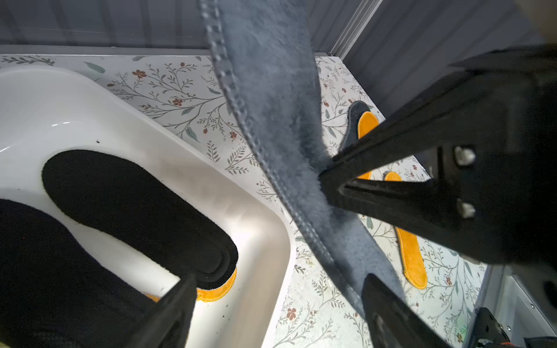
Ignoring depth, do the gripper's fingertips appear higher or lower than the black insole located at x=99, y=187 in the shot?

lower

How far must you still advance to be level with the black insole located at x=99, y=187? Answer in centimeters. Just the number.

12.8

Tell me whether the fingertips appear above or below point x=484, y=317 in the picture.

above

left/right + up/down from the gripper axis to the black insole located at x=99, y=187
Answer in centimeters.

20.2 to the left, 2.4 down

